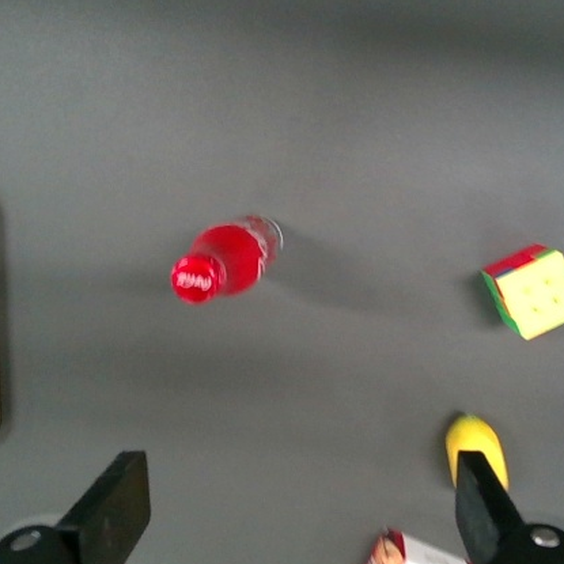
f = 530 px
> If this photo were mirrored side-to-side, on which side of centre would the cube toy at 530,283 be: left or right?
left
> Cropping steadily from the right border, which object starts losing pixels first: the coke bottle at 228,258 or the cube toy?
the cube toy
